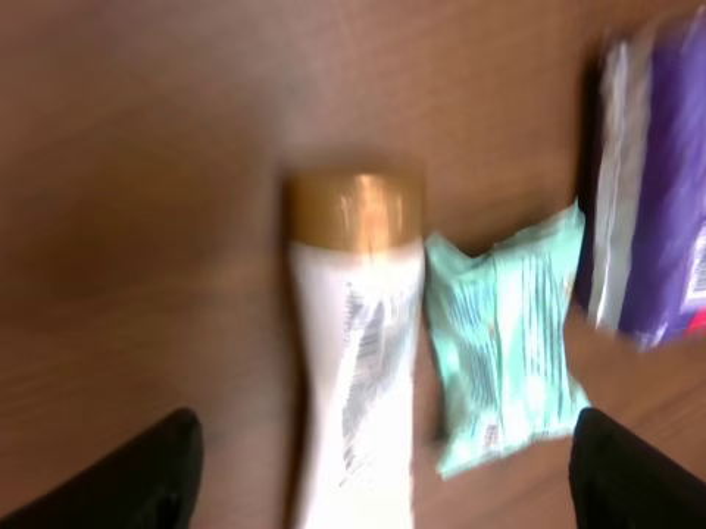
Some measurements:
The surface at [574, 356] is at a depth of 0.253 m.
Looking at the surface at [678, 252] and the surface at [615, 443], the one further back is the surface at [678, 252].
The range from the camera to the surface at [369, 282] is 0.172 m.
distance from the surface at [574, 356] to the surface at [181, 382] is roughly 0.199 m
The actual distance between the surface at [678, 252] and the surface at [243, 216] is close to 0.172 m.
